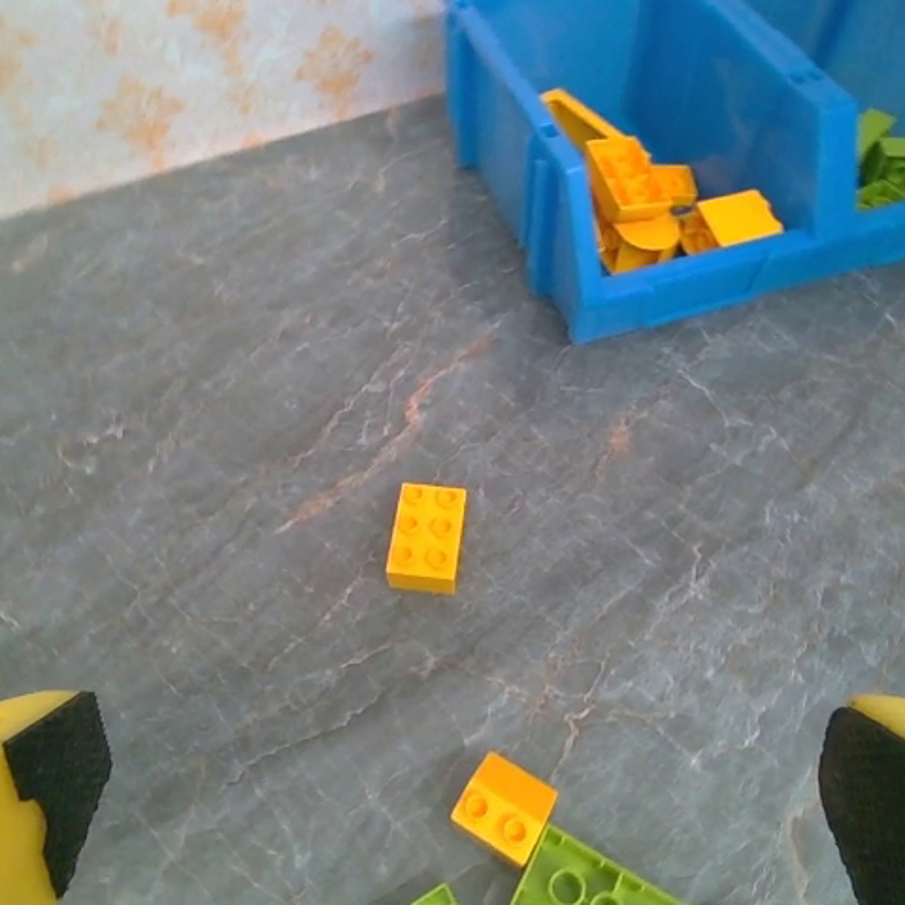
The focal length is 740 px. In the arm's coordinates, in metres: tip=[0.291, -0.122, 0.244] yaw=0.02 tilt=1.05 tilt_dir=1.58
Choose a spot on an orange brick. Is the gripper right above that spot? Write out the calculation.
Orange brick: at (428, 536)
Going straight down, the gripper lands at: (455, 884)
Error right in the image ≈ -0.013 m
Error up in the image ≈ 0.141 m
Image right, in the arm's axes = (cos(yaw), sin(yaw)) = (cos(0.02), sin(0.02)) = (1.000, 0.020)
Image up, in the arm's axes = (-sin(yaw), cos(yaw)) = (-0.020, 1.000)
Move = error right * image right + error up * image up = -0.013 * (1.000, 0.020) + 0.141 * (-0.020, 1.000) = (-0.016, 0.141) m
New position = tip + move = (0.291, -0.122) + (-0.016, 0.141) = (0.275, 0.019) m
Length of the move = sqrt((-0.016)^2 + 0.141^2) = 0.142 m
Lined up (within 0.02 m)? 0.142 >= 0.02, so no
